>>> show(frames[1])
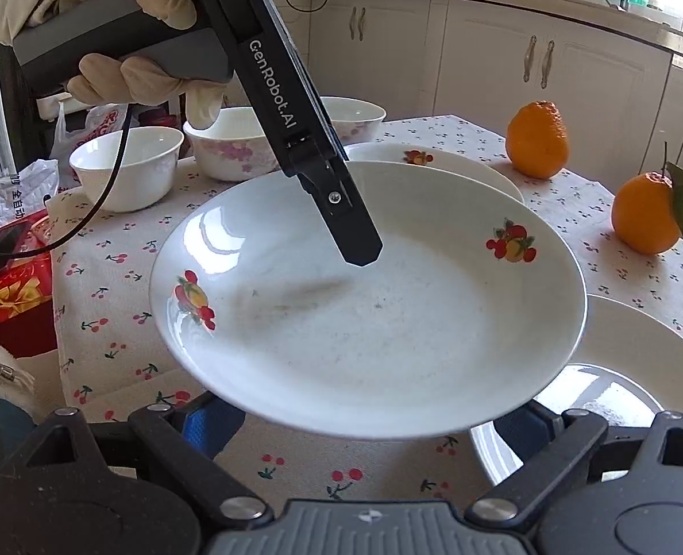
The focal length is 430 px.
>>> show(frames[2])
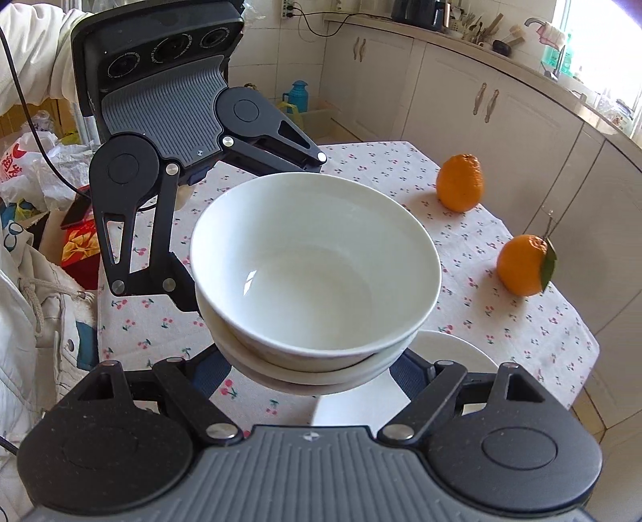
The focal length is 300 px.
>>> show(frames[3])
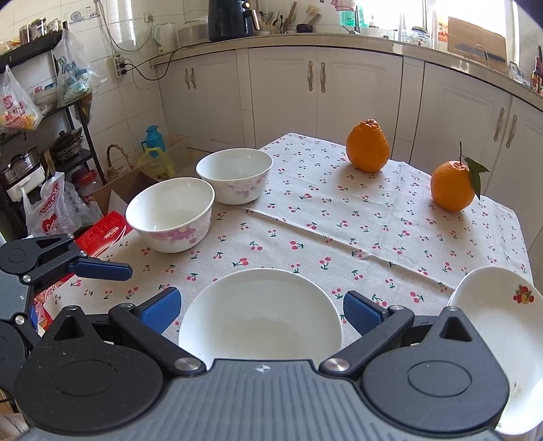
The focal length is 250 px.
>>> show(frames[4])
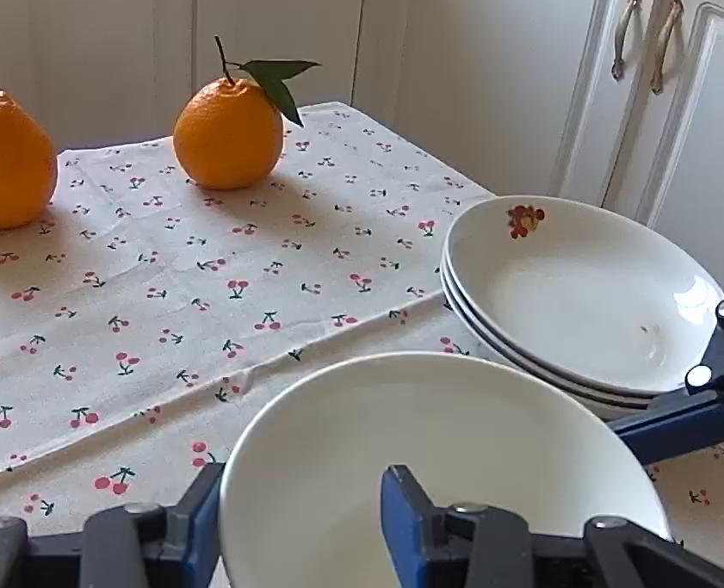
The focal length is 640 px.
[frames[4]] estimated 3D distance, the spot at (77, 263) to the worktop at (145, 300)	6.1 centimeters.
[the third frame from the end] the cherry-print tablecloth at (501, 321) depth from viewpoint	30.9 centimeters.
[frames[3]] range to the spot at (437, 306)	21.4 centimeters.
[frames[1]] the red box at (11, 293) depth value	45.4 centimeters.
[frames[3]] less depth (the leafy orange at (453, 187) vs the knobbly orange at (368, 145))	The leafy orange.
